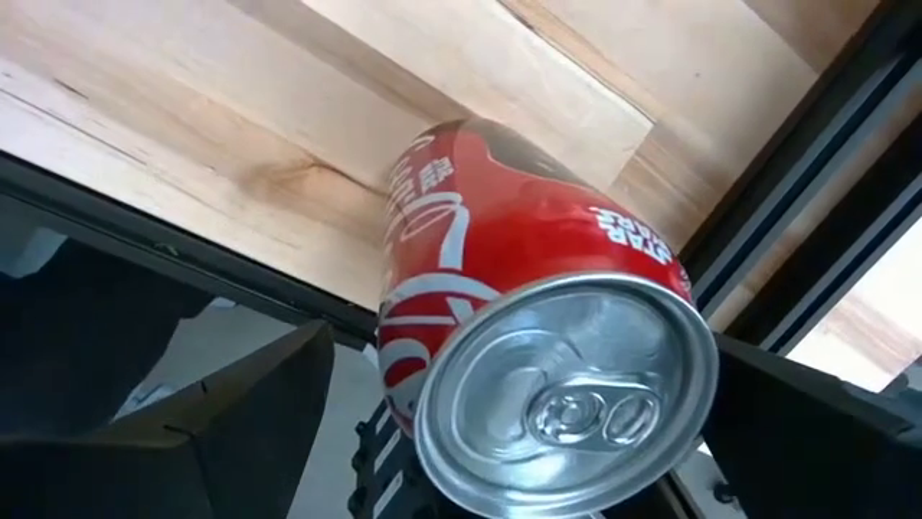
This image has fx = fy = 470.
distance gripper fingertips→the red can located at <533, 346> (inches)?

1.4

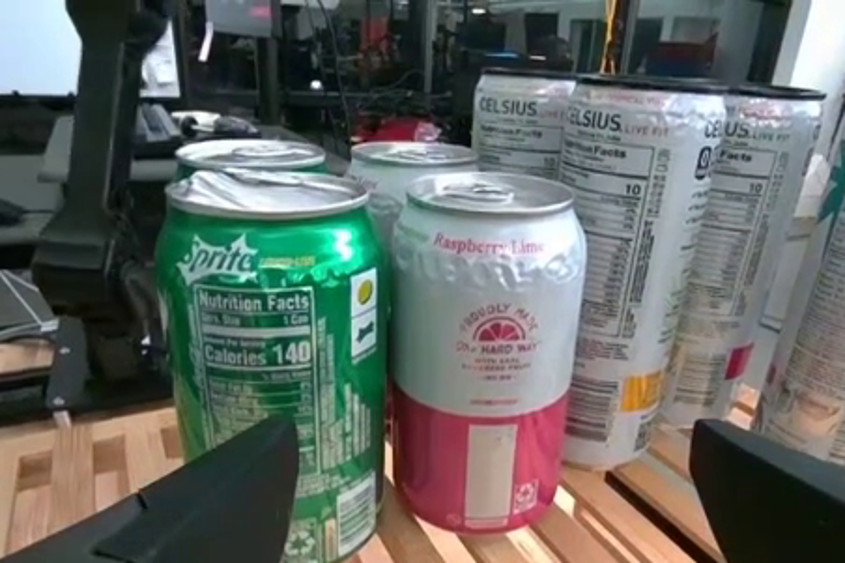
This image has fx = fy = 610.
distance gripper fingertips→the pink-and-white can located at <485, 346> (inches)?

3.0

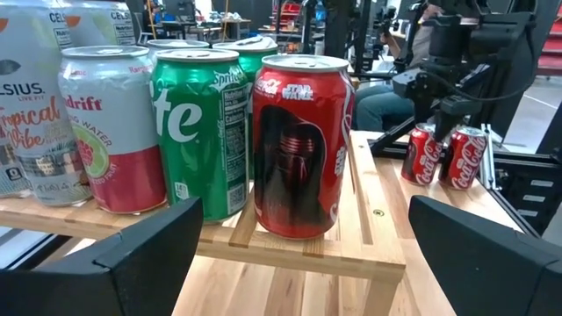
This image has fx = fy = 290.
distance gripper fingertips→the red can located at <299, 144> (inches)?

2.4

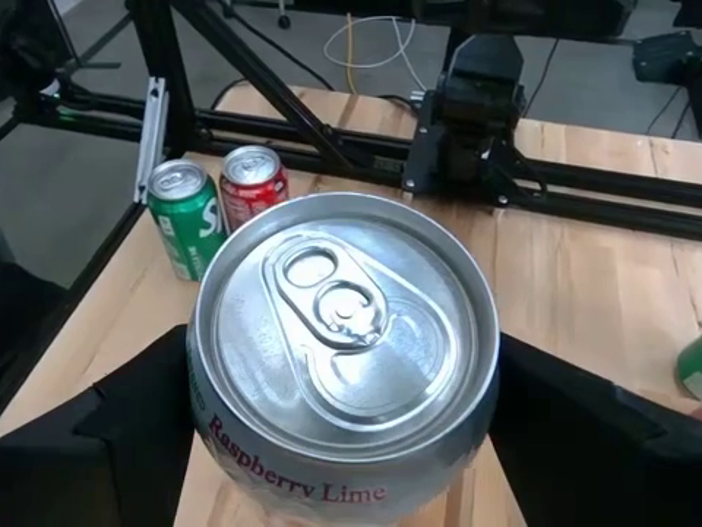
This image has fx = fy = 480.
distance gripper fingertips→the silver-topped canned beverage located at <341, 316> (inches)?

1.0

